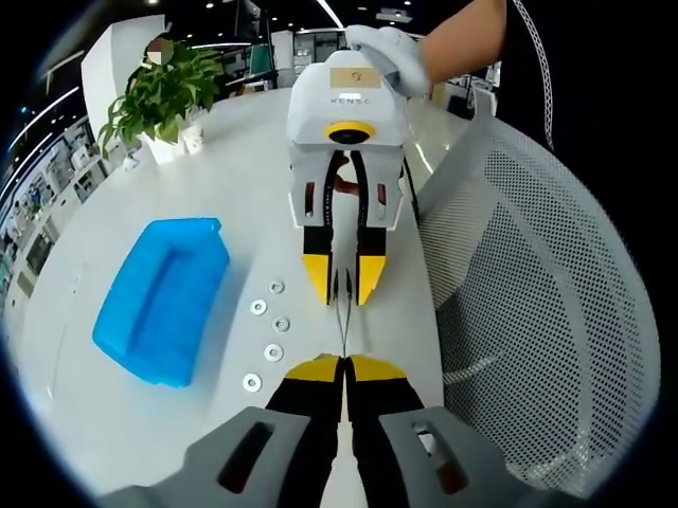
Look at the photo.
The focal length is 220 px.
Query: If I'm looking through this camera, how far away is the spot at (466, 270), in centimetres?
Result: 21.4 centimetres
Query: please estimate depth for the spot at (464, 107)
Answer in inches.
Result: 133.6 inches
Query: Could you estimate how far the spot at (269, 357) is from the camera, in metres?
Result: 0.164 metres
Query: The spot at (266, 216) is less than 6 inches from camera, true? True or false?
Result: False
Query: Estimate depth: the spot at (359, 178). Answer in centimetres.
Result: 16.3 centimetres
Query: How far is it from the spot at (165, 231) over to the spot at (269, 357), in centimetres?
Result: 19.7 centimetres
